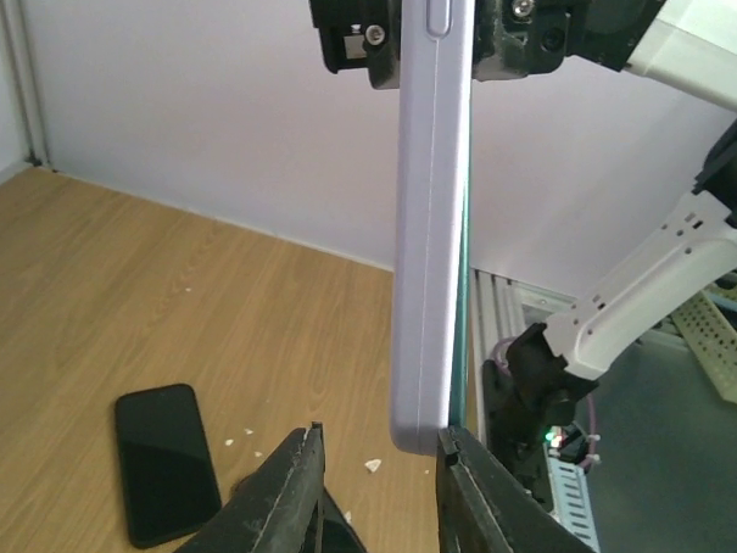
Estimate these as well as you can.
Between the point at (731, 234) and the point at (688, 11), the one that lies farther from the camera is the point at (731, 234).
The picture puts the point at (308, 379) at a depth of 56.0 cm.
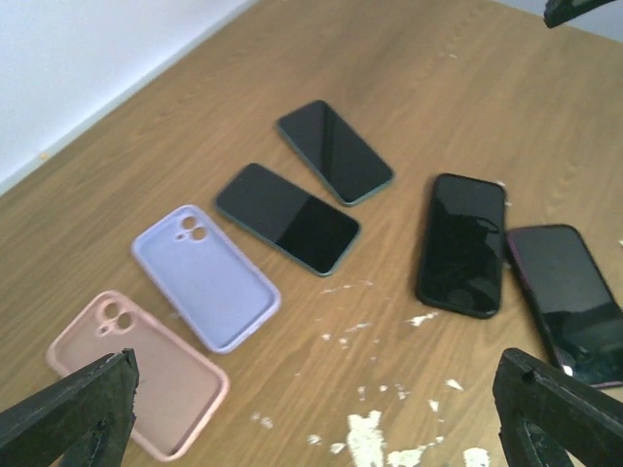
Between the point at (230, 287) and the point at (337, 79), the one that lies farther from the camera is the point at (337, 79).
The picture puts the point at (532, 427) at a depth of 8.0 cm.
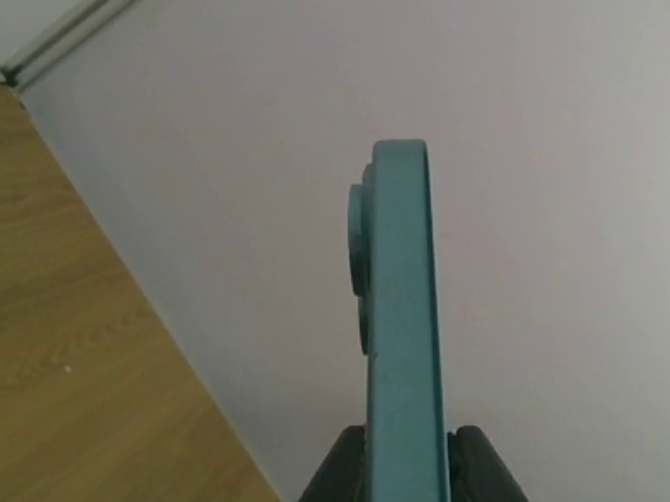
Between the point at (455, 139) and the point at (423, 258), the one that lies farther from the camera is the point at (455, 139).
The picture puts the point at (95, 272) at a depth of 73.5 cm.
